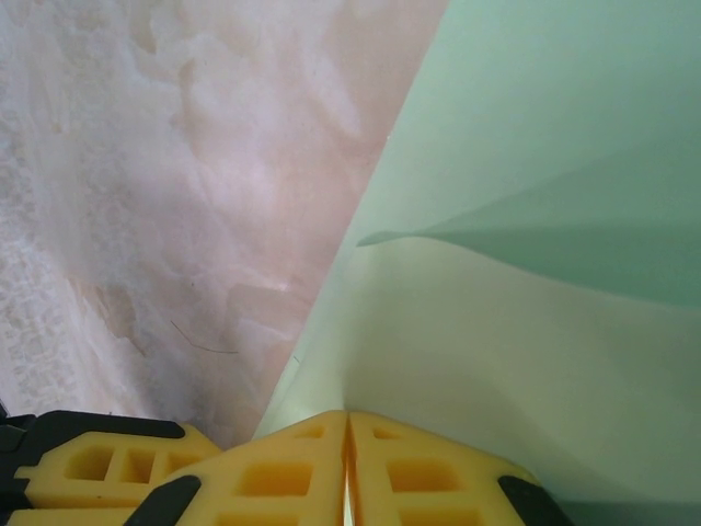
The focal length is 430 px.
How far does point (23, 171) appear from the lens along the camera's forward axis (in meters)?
0.21

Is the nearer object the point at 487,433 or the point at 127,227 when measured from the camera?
the point at 487,433

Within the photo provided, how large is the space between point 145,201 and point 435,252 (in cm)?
10.2

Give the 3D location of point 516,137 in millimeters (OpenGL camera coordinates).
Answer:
(22, 17, -56)

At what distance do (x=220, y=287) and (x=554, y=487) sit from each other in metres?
0.09

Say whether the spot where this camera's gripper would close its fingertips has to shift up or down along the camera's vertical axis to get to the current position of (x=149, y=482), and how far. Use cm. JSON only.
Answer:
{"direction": "down", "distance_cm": 2.4}

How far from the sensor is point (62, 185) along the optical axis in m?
0.18

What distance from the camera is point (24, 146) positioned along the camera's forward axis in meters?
0.20

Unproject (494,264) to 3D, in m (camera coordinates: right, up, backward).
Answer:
(0.021, 0.000, -0.062)

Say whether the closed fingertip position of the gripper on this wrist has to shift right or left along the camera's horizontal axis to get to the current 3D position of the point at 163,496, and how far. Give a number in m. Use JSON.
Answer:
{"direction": "left", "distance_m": 0.026}

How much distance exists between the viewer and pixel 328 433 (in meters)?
0.08

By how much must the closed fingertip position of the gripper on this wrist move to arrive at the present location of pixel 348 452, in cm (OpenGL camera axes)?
(-0.1, 0.1, 1.3)

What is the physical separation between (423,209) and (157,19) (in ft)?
0.29

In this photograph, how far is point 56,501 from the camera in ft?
0.33

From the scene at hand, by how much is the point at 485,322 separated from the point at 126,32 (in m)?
0.12

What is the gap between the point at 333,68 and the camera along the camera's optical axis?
0.07 m

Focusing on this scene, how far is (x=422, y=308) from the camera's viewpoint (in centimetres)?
7.3

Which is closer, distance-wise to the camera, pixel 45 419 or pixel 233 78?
pixel 233 78

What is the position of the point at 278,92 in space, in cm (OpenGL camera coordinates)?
(-1.4, 3.4, -8.4)

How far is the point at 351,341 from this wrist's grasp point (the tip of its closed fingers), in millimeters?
22

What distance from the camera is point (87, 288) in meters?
0.19

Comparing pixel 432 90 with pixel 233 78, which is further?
pixel 233 78

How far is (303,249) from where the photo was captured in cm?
9.0

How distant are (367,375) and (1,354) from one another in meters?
0.48

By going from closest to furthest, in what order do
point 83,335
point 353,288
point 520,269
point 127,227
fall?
point 520,269 → point 353,288 → point 127,227 → point 83,335

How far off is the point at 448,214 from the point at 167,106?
0.09m

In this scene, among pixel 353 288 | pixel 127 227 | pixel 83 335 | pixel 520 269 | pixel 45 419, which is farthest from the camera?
pixel 83 335
